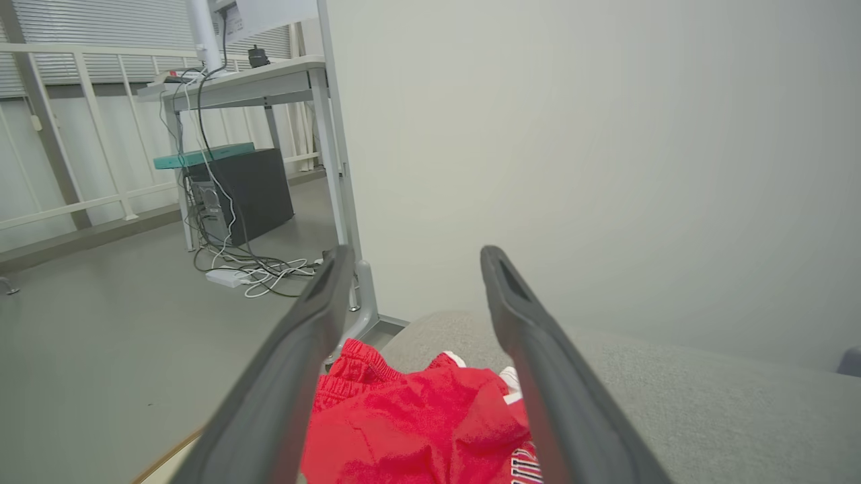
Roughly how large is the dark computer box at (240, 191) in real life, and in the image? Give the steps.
True size: about 44.7 cm
Edge pixels: (232, 155), (252, 238)
Apparent size = sqrt((252 - 232)^2 + (238 - 155)^2) = 85 px
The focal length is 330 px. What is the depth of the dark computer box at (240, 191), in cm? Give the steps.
Distance from the camera = focal length * true size / apparent size = 330 * 44.7 / 85 = 173.5 cm
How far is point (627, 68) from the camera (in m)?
0.50
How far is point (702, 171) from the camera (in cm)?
49.9
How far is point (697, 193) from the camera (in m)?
0.51
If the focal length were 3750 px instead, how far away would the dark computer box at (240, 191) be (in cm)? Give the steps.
Distance from the camera = focal length * true size / apparent size = 3750 * 44.7 / 85 = 1972.1 cm
